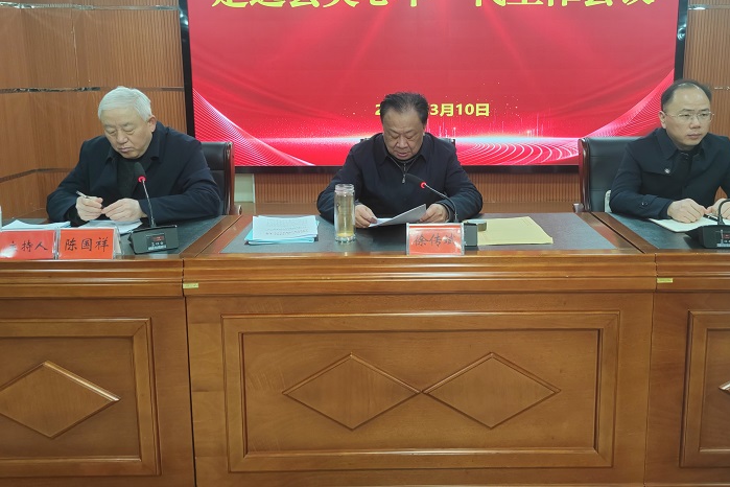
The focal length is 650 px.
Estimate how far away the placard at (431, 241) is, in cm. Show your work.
Opposite edges: (406, 239), (463, 239)
Physical span across the view ≈ 17.3 cm
Apparent span = 463 − 406 = 57 px
Depth = focal length × physical span ÷ apparent span = 650 × 17.3 ÷ 57 = 197.3 cm
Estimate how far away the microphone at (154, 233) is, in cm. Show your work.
Opposite edges: (139, 162), (138, 254)
Physical span across the view ≈ 28.8 cm
Apparent span = √((139 − 138)² + (254 − 162)²) = 92 px
Depth = focal length × physical span ÷ apparent span = 650 × 28.8 ÷ 92 = 203.5 cm
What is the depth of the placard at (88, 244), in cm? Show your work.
Opposite edges: (58, 244), (119, 244)
Physical span across the view ≈ 18.2 cm
Apparent span = 119 − 58 = 61 px
Depth = focal length × physical span ÷ apparent span = 650 × 18.2 ÷ 61 = 193.9 cm
